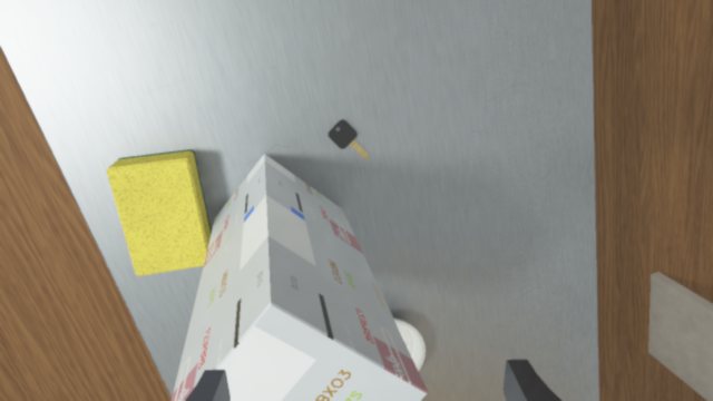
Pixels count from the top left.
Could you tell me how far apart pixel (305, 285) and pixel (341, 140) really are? 223 mm
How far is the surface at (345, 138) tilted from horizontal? 1°
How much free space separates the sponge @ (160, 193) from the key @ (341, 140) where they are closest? 120 mm
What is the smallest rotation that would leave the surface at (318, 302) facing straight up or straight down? 90°
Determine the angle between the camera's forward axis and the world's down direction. 23°
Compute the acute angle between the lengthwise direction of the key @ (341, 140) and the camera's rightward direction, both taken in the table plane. 46°
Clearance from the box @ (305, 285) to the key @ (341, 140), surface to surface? 46 mm
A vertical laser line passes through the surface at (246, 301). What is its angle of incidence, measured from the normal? 90°
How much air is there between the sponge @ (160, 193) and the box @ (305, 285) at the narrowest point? 6 mm
